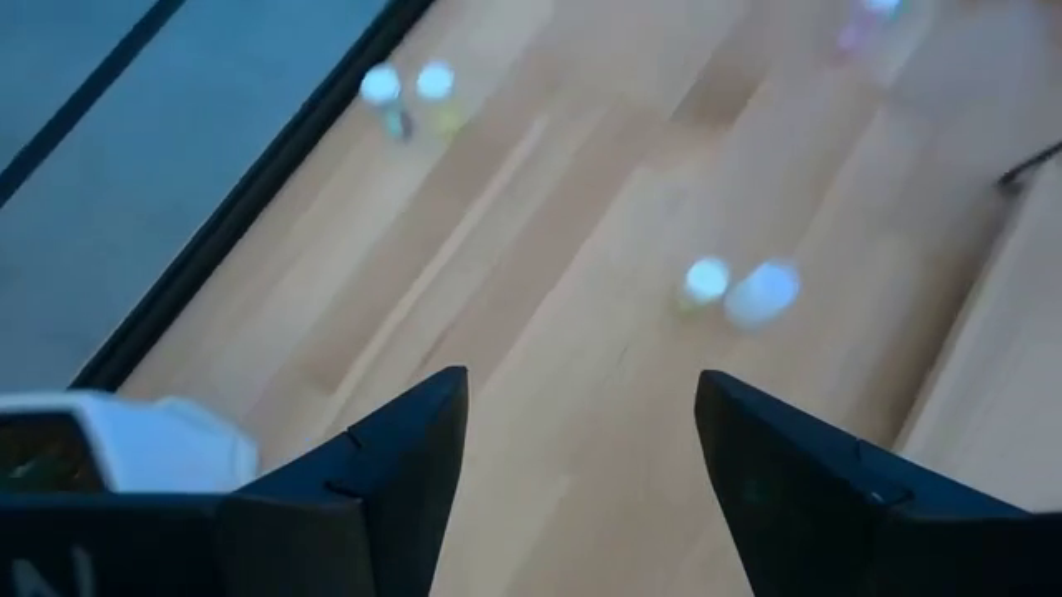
Q: If I'm looking into the lens and want the small pale bottle at [382, 83] moved next to the white-capped bottle at [760, 297], do I move it to my right or left?
A. right
B. left
A: B
Q: Sweeping the white-capped bottle at [760, 297] closer to the small pale bottle at [382, 83]: fingers go on which side of the white-capped bottle at [760, 297], right or left, in the camera view?
A. right
B. left
A: A
